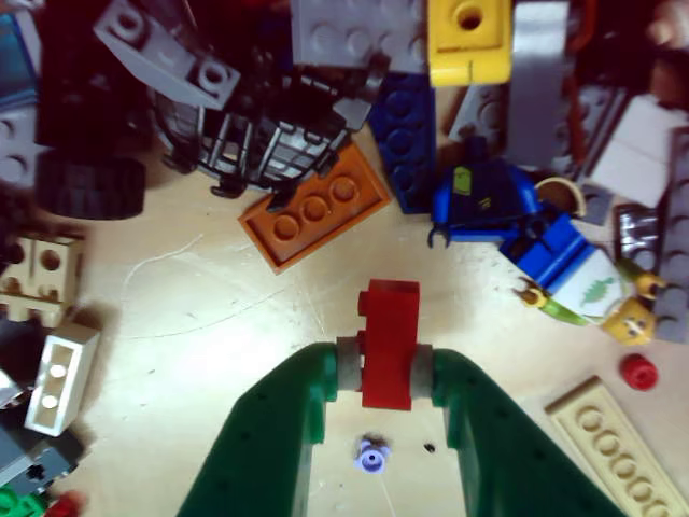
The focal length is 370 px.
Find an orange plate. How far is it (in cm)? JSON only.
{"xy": [328, 204], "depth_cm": 14.5}
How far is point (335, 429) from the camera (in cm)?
16.6
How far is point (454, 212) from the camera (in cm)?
13.4
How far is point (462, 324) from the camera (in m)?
0.16
